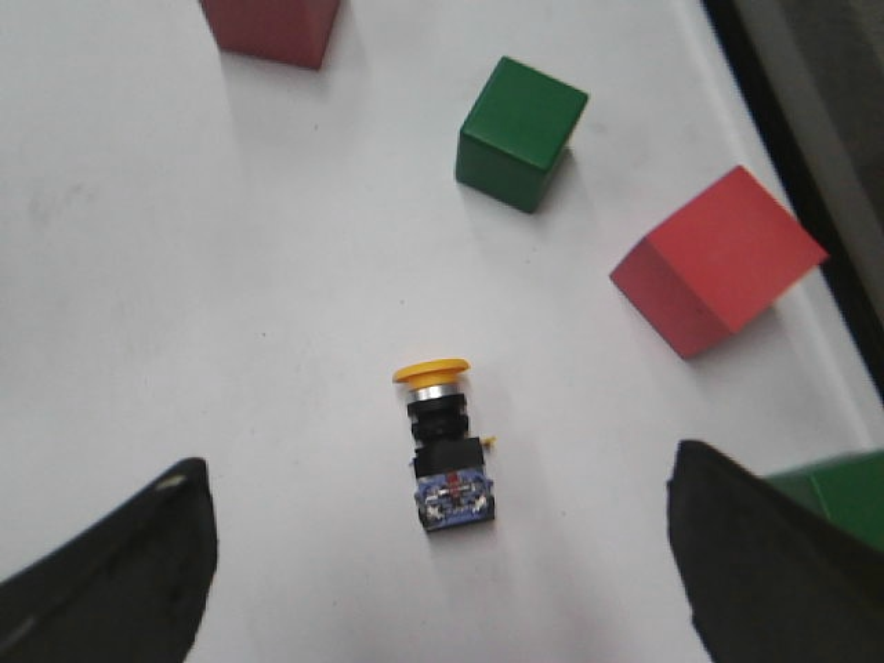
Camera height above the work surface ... 0.336 m.
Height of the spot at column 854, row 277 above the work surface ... 0.017 m.
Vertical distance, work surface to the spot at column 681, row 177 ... 0.000 m.
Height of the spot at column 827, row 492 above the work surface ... 0.046 m.
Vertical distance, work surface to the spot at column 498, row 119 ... 0.050 m.
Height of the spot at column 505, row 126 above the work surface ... 0.050 m.
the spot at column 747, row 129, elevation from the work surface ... 0.000 m.
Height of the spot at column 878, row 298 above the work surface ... 0.025 m.
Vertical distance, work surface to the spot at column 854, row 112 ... 0.061 m.
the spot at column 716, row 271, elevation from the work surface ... 0.061 m.
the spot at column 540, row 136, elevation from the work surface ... 0.049 m.
